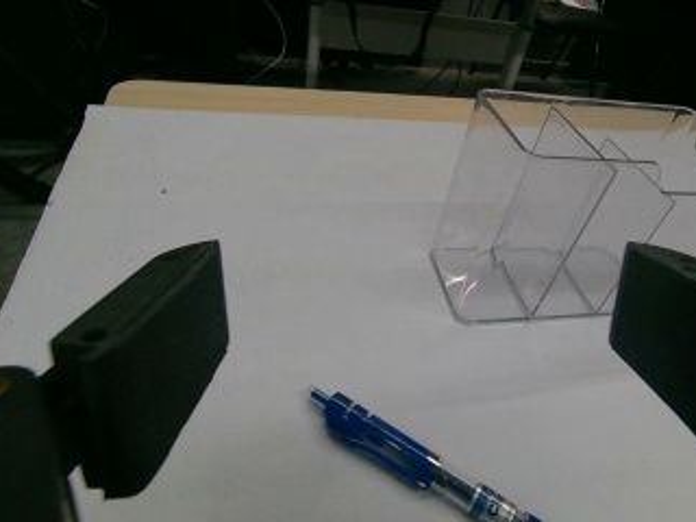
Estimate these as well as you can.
Does the camera see pixel 55,90 from a shorter distance than the pen located at 418,462?
Answer:
Nope
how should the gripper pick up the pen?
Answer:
close the jaws gently across the middle of its barrel, so it stays balanced and doesn't roll away.
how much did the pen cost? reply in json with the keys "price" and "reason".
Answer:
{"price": null, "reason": "can't tell the price from the photo"}
Compute the depth of the organizer located at 581,214 in camera coordinates.
Answer:
Around 20.5 cm.
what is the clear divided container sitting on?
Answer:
it's sitting on the white surface of the table.
Next: pixel 494,299 or pixel 662,216, which is closer to the camera?
Answer:
Pixel 662,216, I think.
